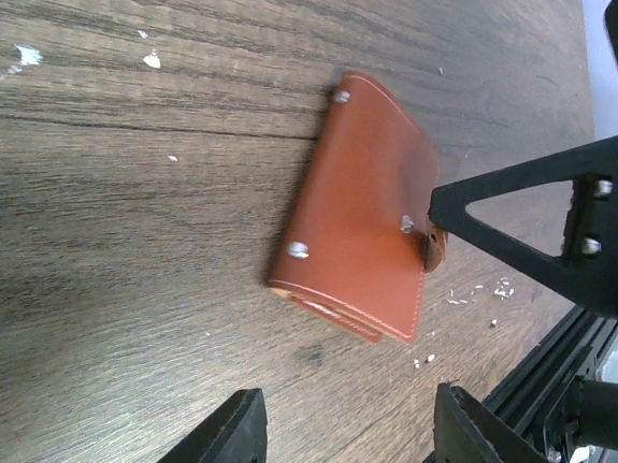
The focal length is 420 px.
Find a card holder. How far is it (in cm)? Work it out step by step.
Location: (361, 244)
Opposite edges: (303, 185), (445, 234)
Apparent size = √((445 − 303)² + (234 − 185)²) = 150 px
Actual size ≈ 6.7 cm
Depth = focal length × actual size ÷ apparent size = 420 × 6.7 ÷ 150 = 18.8 cm
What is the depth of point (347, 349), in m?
0.192
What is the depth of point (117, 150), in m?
0.122
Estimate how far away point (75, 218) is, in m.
0.114
